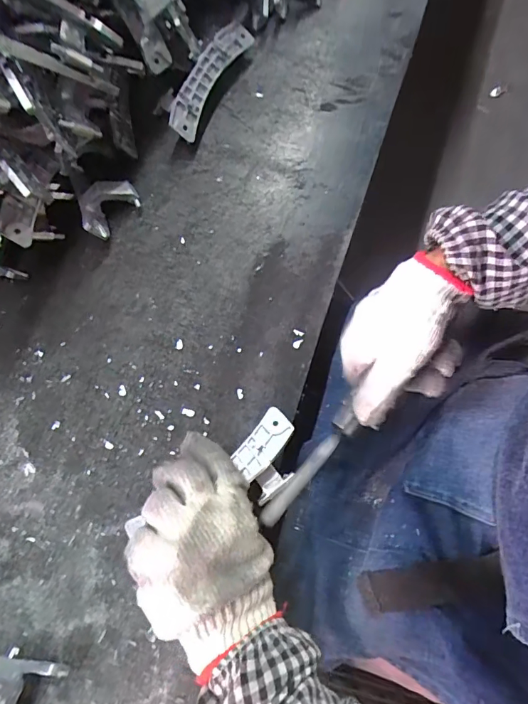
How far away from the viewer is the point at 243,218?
452 millimetres

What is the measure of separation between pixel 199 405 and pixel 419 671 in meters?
0.302

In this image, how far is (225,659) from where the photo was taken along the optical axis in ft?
0.932

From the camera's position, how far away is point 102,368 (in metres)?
0.410

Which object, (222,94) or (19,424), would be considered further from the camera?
(222,94)

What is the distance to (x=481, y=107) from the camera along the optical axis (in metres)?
0.467

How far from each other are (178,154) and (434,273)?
29.7cm

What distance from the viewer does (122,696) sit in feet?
1.113

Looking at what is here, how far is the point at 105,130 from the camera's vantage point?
452 mm

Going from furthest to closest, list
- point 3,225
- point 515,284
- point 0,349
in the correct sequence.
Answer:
point 0,349 > point 3,225 > point 515,284

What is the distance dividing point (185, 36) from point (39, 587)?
0.540m

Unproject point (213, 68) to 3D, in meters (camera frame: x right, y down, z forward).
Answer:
(-0.055, -0.307, 0.470)

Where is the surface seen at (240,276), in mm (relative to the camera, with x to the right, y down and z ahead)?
(-24, -75, 436)

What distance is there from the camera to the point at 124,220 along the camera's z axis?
1.458 ft

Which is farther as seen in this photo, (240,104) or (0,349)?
(240,104)

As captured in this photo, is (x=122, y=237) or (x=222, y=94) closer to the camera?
(x=122, y=237)

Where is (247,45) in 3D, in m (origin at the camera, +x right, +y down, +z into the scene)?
(-0.019, -0.344, 0.487)

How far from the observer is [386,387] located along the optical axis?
35.4cm

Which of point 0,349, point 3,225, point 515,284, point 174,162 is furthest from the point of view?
point 174,162

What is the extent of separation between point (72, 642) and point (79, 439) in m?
0.160

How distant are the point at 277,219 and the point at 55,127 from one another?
213 millimetres

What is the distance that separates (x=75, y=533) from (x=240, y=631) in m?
0.165

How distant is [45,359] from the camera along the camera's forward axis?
1.356ft
